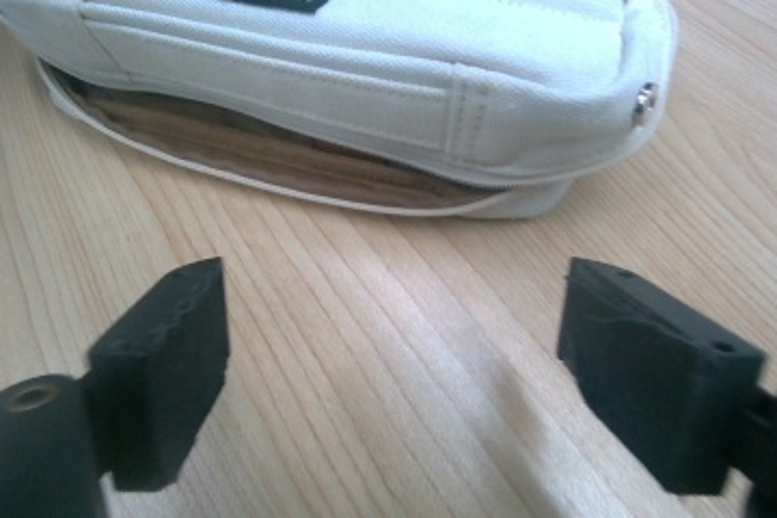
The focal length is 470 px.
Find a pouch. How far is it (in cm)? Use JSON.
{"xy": [419, 106], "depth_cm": 11.9}
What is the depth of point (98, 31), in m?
0.142
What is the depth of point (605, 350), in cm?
8.1
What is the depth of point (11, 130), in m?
0.189
